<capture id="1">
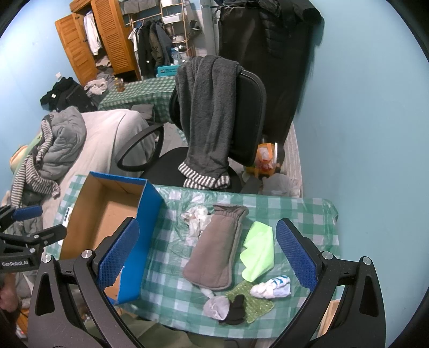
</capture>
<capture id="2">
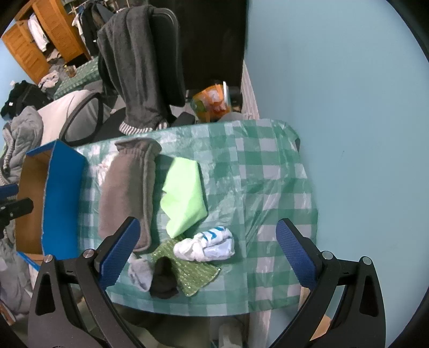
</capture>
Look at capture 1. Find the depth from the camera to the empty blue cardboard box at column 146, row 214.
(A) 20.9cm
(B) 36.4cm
B
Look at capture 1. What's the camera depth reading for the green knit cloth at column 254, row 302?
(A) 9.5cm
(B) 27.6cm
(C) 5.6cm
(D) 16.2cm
B
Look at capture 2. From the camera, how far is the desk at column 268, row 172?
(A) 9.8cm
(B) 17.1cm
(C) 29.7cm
C
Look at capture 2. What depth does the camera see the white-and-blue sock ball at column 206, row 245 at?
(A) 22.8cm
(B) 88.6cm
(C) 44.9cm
A
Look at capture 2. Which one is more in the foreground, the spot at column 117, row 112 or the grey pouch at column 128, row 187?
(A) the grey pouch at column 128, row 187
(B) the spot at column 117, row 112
A
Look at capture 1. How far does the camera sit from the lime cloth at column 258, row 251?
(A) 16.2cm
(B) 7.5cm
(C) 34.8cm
C
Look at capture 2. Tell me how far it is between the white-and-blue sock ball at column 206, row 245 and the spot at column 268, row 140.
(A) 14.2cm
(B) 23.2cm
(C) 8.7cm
B
